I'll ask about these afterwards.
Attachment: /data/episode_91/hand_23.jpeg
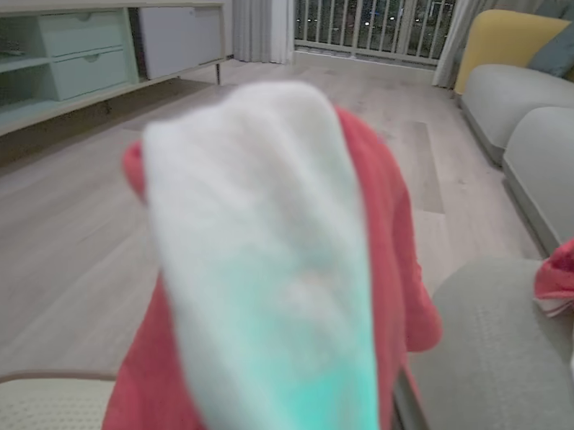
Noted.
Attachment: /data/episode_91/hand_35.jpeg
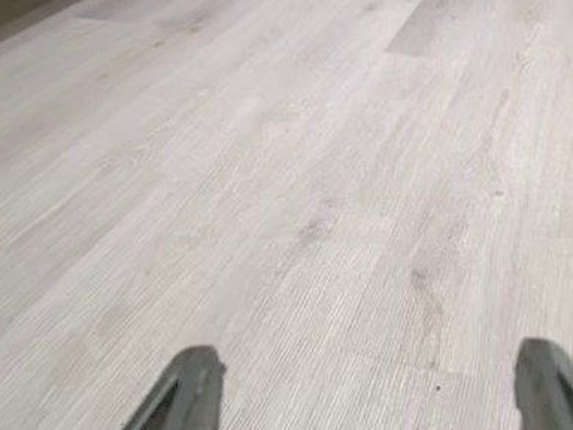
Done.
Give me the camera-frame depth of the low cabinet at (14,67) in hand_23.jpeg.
Approximately 1.29 metres.

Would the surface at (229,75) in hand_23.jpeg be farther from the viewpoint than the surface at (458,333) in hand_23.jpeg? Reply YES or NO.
YES

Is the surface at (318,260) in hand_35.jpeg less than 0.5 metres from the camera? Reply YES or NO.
NO

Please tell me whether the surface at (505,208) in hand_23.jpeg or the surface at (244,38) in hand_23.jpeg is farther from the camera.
Probably the surface at (244,38) in hand_23.jpeg.

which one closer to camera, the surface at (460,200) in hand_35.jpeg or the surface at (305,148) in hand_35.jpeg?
The surface at (460,200) in hand_35.jpeg is closer.

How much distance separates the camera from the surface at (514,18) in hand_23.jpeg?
2.40 metres, roughly.

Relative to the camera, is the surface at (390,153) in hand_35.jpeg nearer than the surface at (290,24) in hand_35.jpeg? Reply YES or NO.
YES

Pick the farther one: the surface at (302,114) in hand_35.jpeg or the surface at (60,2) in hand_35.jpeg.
The surface at (60,2) in hand_35.jpeg is the more distant one.

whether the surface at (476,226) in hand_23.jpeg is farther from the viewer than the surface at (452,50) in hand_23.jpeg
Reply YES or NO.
NO

